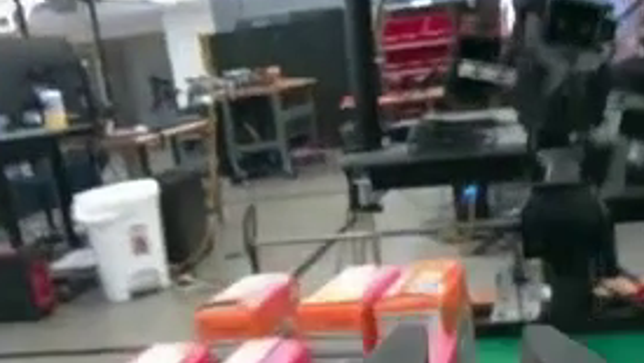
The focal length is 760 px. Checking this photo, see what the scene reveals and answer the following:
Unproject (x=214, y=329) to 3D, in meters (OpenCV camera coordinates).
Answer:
(-0.065, 0.091, 0.470)

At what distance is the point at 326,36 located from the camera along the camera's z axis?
588.8 cm

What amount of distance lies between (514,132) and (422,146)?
156 mm

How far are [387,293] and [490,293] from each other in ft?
1.54

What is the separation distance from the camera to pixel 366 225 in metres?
1.44

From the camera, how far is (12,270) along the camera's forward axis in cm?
432.8

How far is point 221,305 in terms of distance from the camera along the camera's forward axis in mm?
476

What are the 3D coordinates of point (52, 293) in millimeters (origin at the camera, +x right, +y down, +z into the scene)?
(-1513, 645, 4468)

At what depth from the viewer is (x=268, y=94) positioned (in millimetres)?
6036

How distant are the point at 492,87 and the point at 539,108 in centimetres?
5.4

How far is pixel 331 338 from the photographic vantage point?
45.3 centimetres

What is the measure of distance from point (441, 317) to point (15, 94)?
4.53m

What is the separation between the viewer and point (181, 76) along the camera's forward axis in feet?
19.29

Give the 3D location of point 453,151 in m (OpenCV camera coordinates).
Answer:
(0.218, -0.050, 1.242)

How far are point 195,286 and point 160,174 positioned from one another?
99.1 cm

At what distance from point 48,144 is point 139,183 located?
0.55 m

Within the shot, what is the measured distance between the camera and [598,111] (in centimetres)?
58.8

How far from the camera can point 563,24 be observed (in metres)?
0.62
